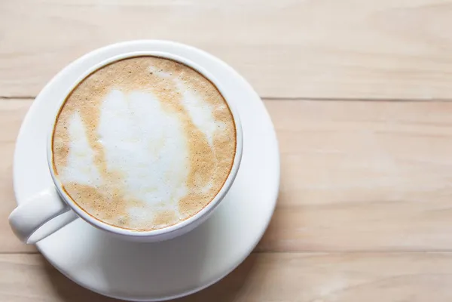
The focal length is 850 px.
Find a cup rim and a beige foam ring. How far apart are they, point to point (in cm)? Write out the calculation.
Cup rim: at (190, 218), depth ≈ 43.0 cm
Beige foam ring: at (171, 101), depth ≈ 44.6 cm
Offset in the image plane ≈ 6.1 cm
Depth offset = 44.6 − 43.0 = 1.6 cm
Straight-line distance = √(offset in the image plane² + depth offset²) = √(6.1² + 1.6²) = 6.3 cm
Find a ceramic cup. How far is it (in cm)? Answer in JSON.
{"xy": [63, 203], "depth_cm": 43.2}
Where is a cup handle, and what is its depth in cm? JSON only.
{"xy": [39, 216], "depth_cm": 42.5}
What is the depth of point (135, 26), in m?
0.544
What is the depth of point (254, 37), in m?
0.546
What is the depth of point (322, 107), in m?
0.536
